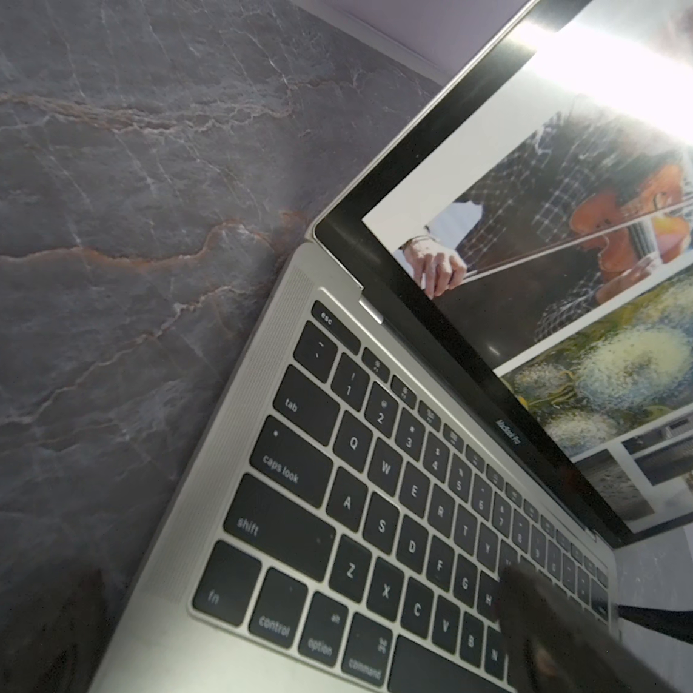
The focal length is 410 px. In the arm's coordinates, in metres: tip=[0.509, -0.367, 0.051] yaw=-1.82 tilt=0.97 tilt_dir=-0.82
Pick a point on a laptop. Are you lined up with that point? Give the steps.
Laptop: at (461, 354)
Spot straight below the gripper: (234, 574)
Offset right in the image ≈ 0.108 m
Offset up in the image ≈ 0.077 m
Image right, in the arm's axes = (cos(yaw), sin(yaw)) = (cos(-1.82), sin(-1.82)) = (-0.247, -0.969)
Image up, in the arm's axes = (-sin(yaw), cos(yaw)) = (0.969, -0.247)
Move = offset right × image right + offset up × image up = 0.108 × (-0.247, -0.969) + 0.077 × (0.969, -0.247) = (0.048, -0.124) m
Target = tip + move = (0.509, -0.367) + (0.048, -0.124) = (0.557, -0.491) m
Distance to move = √(0.048² + (-0.124)²) = 0.133 m
Lined up (within 0.02 m)? 0.133 ≥ 0.02, so no
